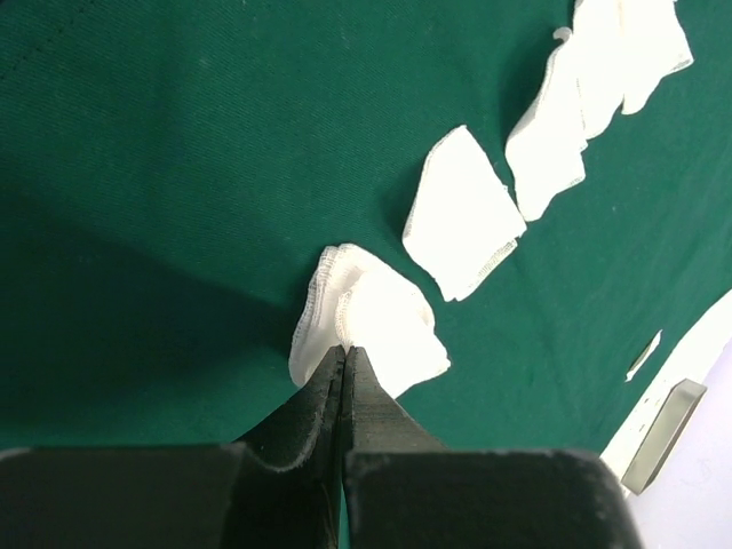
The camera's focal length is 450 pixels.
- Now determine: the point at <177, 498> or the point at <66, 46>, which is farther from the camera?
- The point at <66, 46> is further away.
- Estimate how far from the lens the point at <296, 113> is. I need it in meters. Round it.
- It's 0.12 metres away.
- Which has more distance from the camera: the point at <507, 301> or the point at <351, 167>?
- The point at <507, 301> sits farther back.
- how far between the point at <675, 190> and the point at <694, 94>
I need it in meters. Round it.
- That's roughly 0.07 metres.
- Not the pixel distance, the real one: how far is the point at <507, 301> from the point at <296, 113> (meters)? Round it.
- Around 0.16 metres.
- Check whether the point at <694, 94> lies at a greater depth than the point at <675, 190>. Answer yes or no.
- no
